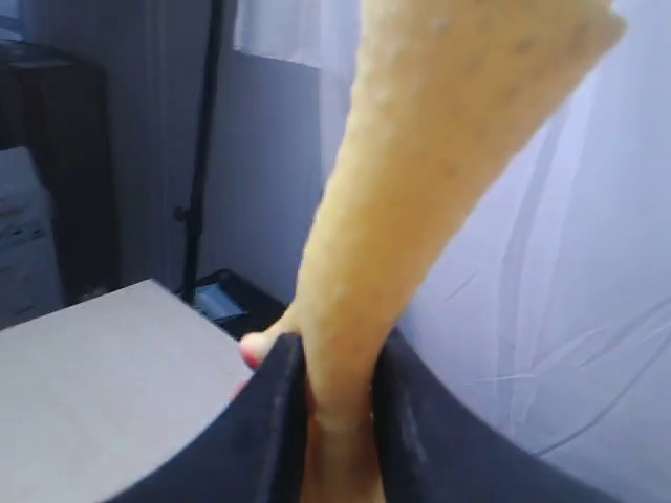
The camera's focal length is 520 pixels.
**Question:** Using depth, how far is the yellow rubber chicken at (419, 189) from the spot at pixel (164, 214)? [m]
**Answer:** 1.145 metres

**Question:** Please compute the straight-line distance between the spot at pixel (543, 213) and the spot at pixel (43, 188). [m]
**Answer:** 1.092 metres

**Question:** Camera distance of the spot at pixel (164, 214)? [m]
**Answer:** 1.156 metres

**Question:** Ranking the spot at pixel (543, 213) and the yellow rubber chicken at (419, 189) by distance from the camera, which comes out farther?
**Answer:** The spot at pixel (543, 213)

**Question:** How far would I have to move to get from the spot at pixel (167, 397) to the spot at pixel (620, 179) in a straight line? [m]
**Answer:** 0.504 metres

**Question:** Judging from the image, how far is the spot at pixel (116, 367) from the spot at pixel (47, 110)? [m]
**Answer:** 0.765 metres

**Question:** Let me know whether the spot at pixel (620, 179) is farther from the camera than 0.7 metres.
**Answer:** No

**Question:** Which is the more faraway one, the spot at pixel (116, 367) or the spot at pixel (47, 110)?
**Answer:** The spot at pixel (47, 110)

